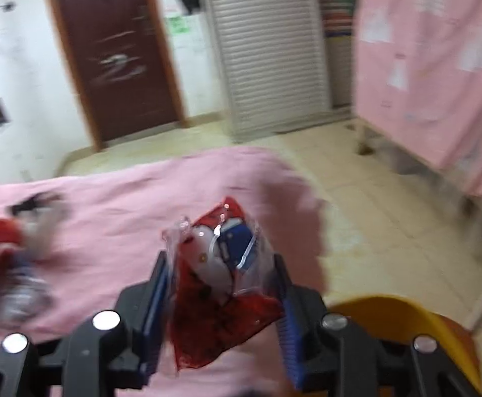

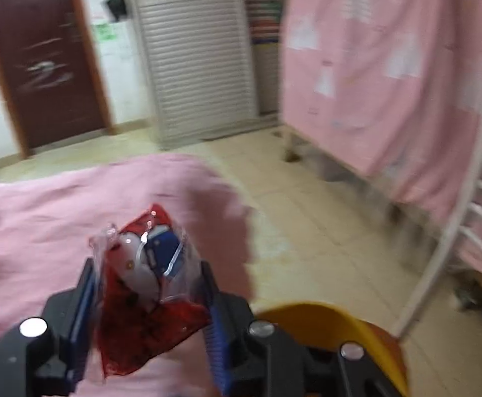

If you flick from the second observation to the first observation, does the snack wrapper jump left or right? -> right
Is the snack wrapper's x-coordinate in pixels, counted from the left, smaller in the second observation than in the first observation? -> yes
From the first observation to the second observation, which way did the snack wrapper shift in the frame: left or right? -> left
